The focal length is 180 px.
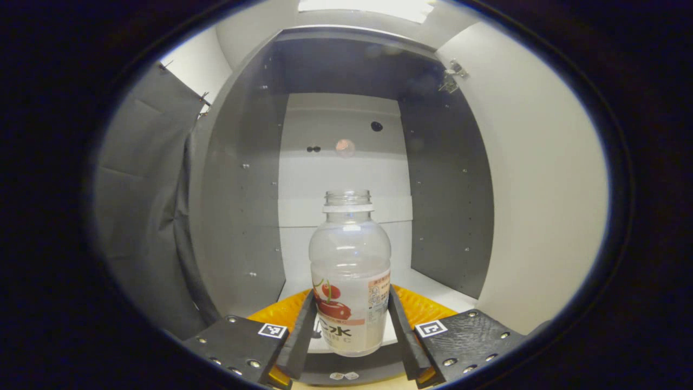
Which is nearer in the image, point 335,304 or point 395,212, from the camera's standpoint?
point 335,304

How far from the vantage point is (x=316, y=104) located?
42.2cm

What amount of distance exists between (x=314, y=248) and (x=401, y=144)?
0.461 meters

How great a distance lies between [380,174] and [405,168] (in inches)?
3.35

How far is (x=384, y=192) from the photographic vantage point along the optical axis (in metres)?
0.447

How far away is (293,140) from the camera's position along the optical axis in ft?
1.319

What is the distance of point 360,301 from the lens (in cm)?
8.5

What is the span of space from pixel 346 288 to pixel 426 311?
54 millimetres

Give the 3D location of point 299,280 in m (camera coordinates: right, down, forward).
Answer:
(-0.117, 0.237, 0.382)

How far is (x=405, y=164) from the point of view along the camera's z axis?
1.536ft

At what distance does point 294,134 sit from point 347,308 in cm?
43.4

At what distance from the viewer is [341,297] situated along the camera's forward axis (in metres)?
0.086

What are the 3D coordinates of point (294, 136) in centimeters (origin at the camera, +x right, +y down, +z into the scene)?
(-13.2, -17.8, 40.4)

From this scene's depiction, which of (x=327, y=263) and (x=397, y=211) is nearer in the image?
(x=327, y=263)

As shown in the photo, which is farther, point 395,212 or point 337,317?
point 395,212

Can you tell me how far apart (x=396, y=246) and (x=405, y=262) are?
71 mm

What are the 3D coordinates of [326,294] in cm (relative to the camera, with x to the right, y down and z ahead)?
(-1.2, 6.7, 9.0)

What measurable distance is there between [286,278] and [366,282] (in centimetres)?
37.9

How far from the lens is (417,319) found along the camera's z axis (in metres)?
0.070

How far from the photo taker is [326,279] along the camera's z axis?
3.54 inches

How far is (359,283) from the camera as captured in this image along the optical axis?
8.7 centimetres
